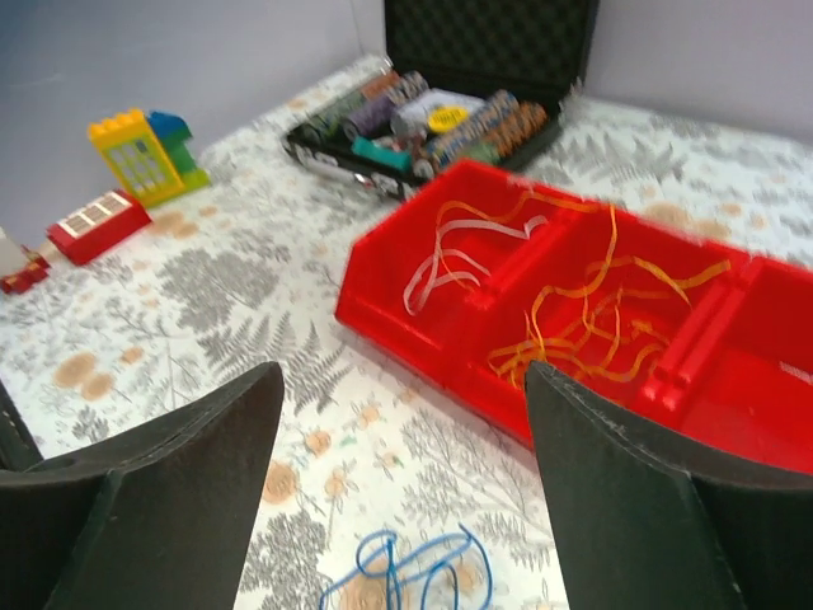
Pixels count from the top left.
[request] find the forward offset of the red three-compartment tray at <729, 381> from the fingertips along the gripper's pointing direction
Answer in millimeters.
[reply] 102 millimeters.
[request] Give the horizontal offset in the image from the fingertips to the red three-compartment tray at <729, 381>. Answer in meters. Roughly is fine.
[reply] 0.22 meters to the right.
